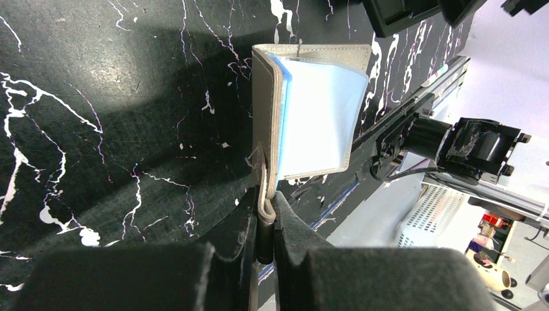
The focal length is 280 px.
Where along the depth axis is the spot at [280, 50], counting from the camera?
[A] 12.8 inches
[B] 24.1 inches
[C] 6.8 inches

[C] 6.8 inches

How much distance separates the camera from the spot at [141, 46]?
[A] 5.3 inches
[B] 21.6 inches
[C] 10.7 inches

[A] 5.3 inches

depth from camera for the spot at [419, 69]
[A] 33.1 inches
[B] 16.6 inches

[B] 16.6 inches

What's the depth to the spot at [111, 68]?
[A] 1.4 inches
[B] 5.1 inches
[C] 2.7 inches
[D] 9.6 inches

[B] 5.1 inches

closer to camera: the spot at [529, 63] or the spot at [53, 190]?
[A] the spot at [529, 63]
[B] the spot at [53, 190]

[B] the spot at [53, 190]

Tell me the distance from the camera to the spot at [452, 122].
[A] 48.7 inches
[B] 27.2 inches

[B] 27.2 inches

Calculate the distance from the spot at [111, 68] to the spot at [419, 69].
[A] 16.9 inches
[B] 37.2 inches

[A] 16.9 inches

